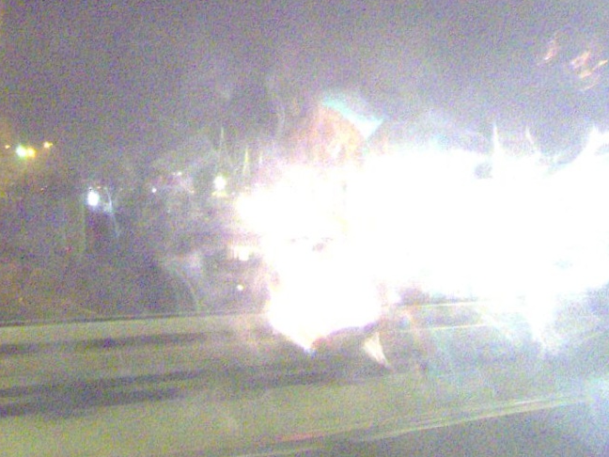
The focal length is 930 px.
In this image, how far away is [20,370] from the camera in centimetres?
565

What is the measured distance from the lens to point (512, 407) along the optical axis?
7.82 m

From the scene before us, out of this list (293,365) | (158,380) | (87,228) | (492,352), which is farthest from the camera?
(492,352)

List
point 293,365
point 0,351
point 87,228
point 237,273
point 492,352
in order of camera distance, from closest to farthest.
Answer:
point 0,351, point 293,365, point 87,228, point 492,352, point 237,273

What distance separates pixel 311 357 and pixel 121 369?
1954 millimetres

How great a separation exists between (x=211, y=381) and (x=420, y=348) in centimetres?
299

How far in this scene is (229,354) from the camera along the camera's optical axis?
6.88m

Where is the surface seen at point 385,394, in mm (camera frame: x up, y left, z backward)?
(-1262, -615, -7585)

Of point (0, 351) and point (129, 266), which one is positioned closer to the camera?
point (0, 351)

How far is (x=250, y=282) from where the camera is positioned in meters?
10.8

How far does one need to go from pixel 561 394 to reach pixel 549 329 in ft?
10.0

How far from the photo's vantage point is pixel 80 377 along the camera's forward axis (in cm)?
717

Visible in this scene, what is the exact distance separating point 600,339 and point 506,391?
9.36ft

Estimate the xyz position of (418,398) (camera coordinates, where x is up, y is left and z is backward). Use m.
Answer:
(-1.30, -0.88, -7.71)

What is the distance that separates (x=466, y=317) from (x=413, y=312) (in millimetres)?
720

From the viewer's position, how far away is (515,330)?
9706 mm

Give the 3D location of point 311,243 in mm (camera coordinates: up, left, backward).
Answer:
(-172, -53, -11460)

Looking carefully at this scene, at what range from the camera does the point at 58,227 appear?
903 centimetres

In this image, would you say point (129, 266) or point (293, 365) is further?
point (129, 266)

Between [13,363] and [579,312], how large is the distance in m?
6.23

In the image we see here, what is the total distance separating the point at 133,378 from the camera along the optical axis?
7286 mm

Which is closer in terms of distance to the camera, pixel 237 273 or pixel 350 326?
pixel 350 326

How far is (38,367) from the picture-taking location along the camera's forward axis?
576 centimetres
